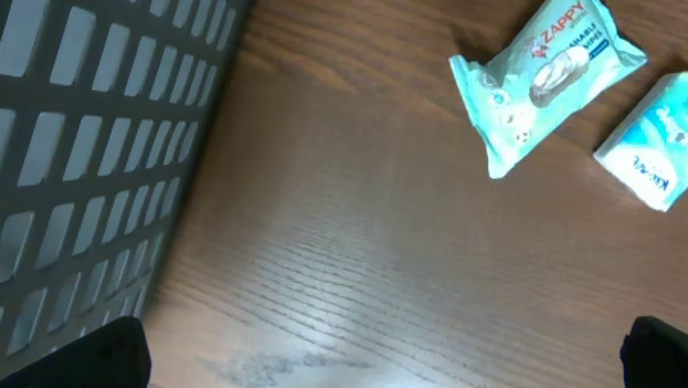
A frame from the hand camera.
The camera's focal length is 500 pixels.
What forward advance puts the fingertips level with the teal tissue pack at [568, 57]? around 8.9 inches
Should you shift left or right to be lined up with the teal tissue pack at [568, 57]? right
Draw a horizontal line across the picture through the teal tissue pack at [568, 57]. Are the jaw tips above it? no
